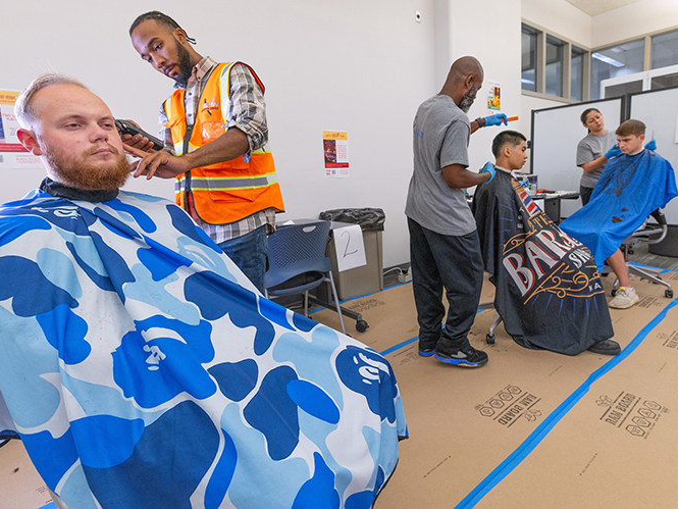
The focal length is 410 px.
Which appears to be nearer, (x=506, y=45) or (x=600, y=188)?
(x=600, y=188)

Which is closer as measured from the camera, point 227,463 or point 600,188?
point 227,463

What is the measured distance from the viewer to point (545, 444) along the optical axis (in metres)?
1.42

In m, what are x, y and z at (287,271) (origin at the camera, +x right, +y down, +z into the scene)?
(-0.27, 0.09, 2.21)

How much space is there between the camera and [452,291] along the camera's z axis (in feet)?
6.17

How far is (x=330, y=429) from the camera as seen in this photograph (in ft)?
2.59

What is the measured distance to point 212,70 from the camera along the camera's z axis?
1.34 meters

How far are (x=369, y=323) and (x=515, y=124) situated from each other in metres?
3.48

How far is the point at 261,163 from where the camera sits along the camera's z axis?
4.54 ft

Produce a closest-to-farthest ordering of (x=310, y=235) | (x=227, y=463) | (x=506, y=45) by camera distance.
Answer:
(x=227, y=463) < (x=310, y=235) < (x=506, y=45)

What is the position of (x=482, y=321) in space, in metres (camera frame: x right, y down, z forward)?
(0.93, 0.43, 2.58)

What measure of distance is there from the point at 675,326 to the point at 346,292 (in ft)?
6.93

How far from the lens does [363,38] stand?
3400mm

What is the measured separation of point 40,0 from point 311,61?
163 centimetres

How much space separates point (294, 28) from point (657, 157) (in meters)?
2.81

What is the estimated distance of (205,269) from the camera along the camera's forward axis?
97cm

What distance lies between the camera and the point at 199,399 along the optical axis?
752 millimetres

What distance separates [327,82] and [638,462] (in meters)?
3.00

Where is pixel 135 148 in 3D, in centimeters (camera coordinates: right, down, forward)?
(-55, -29, 114)

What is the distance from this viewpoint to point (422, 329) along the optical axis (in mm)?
2127

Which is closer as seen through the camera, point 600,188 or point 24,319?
point 24,319

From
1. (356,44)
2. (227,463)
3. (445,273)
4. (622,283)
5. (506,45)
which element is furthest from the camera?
(506,45)

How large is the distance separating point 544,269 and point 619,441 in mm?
894
